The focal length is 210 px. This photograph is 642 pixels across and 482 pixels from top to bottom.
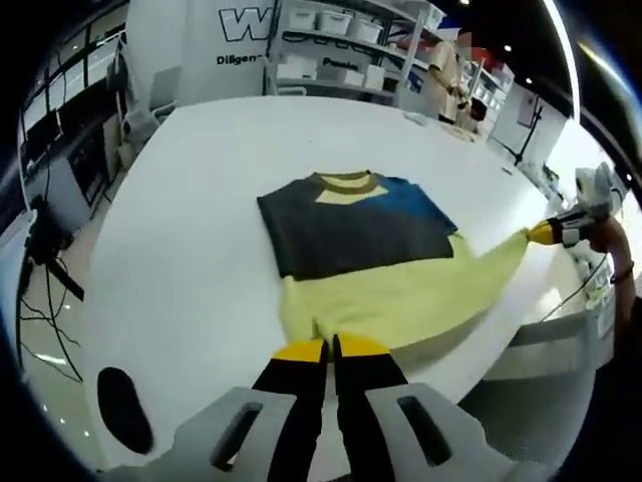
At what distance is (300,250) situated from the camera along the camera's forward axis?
0.27 metres

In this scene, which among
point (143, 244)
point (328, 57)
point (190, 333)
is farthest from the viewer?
point (328, 57)

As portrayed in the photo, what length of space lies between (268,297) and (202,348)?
97mm

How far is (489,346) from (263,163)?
0.52 m

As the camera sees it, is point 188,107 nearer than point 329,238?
No

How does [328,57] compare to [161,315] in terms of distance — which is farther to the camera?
[328,57]

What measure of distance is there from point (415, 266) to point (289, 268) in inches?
7.03

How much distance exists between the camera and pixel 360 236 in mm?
307

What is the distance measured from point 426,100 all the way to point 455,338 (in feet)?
5.24

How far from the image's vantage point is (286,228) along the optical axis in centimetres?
28.7

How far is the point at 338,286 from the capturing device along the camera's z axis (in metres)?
0.25

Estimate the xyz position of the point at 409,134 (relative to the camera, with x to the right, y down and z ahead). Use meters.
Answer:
(0.343, -0.438, 0.745)

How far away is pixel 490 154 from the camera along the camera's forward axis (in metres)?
1.08

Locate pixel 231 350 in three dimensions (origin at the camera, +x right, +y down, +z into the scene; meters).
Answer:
(-0.097, 0.112, 0.182)

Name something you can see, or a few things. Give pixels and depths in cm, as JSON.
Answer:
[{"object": "white tabletop", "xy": [191, 231], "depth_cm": 26.5}, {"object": "garment", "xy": [351, 241], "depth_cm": 29.7}]

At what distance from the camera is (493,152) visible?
3.913 feet

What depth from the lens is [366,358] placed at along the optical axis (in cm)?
8.2

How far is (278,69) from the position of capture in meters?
1.43
